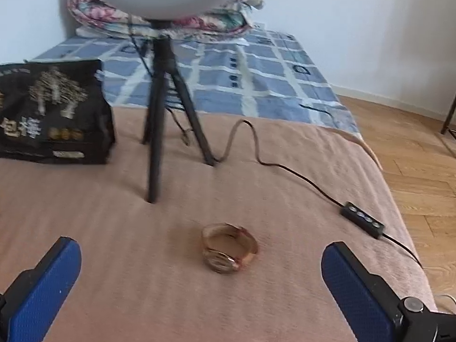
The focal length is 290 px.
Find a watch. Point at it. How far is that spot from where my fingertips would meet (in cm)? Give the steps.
Where the fingertips would meet: at (201, 234), depth ≈ 12.9 cm
Watch: at (228, 248), depth ≈ 30.2 cm
Ahead = object depth - fingertip depth = 30.2 - 12.9 = 17.3 cm
Right of the fingertips ≈ 3.2 cm
Down from the fingertips ≈ 6.4 cm
Straight-line distance = √(ahead² + right² + down²) = √(17.3² + 3.2² + 6.4²) = 18.7 cm
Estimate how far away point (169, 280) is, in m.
0.275
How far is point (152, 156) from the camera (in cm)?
36.3
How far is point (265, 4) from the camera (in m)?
1.349
